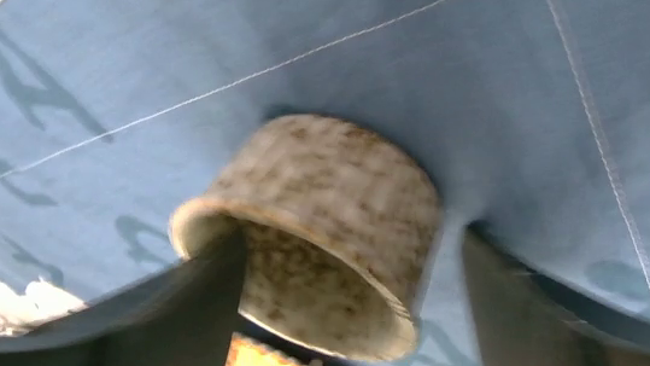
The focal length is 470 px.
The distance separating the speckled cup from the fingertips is 5 centimetres.
